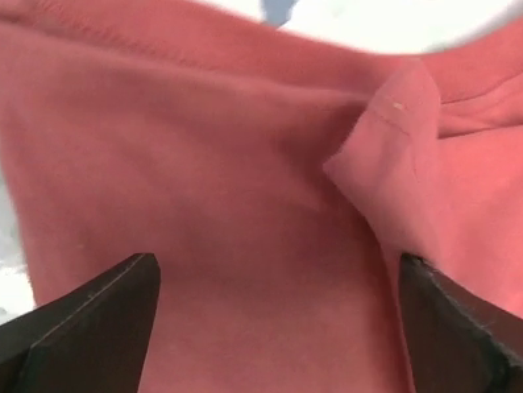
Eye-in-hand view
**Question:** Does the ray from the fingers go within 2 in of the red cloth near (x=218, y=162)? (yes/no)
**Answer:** yes

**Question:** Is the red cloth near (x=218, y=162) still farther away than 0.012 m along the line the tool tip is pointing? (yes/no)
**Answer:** yes

